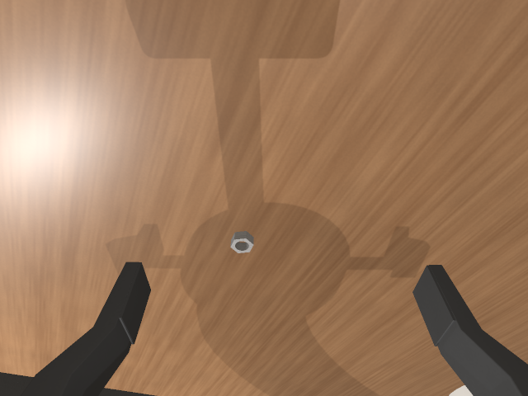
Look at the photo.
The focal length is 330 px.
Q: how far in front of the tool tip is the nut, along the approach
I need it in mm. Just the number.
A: 27
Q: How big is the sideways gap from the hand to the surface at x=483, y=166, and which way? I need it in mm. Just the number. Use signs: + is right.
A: 81
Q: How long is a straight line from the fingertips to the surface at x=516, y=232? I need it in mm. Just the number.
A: 117
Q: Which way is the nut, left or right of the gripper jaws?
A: left
